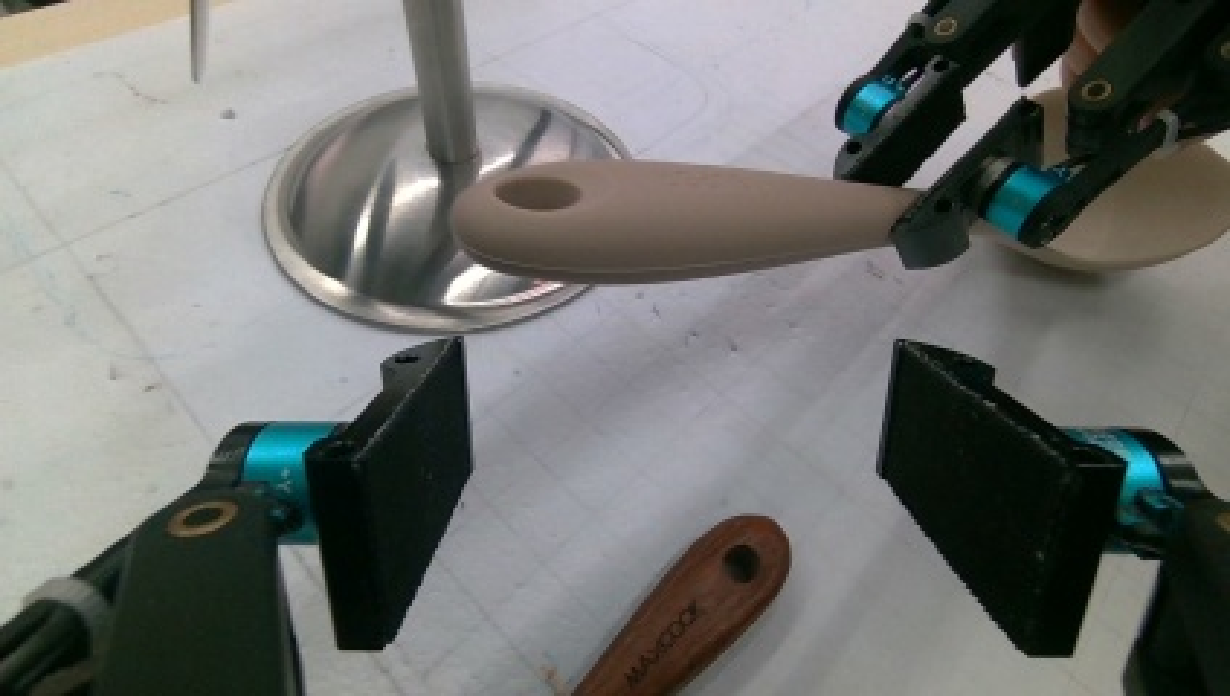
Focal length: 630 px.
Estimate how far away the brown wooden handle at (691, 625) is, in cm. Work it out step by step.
True span ≈ 2.2 cm
Edges: (654, 588), (719, 654)
Apparent span = √((719 - 654)² + (654 - 588)²) = 93 px
Depth = focal length · true span / apparent span = 630 · 2.2 / 93 = 14.9 cm
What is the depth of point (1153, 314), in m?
0.25
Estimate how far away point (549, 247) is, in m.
0.12
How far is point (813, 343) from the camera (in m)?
0.22
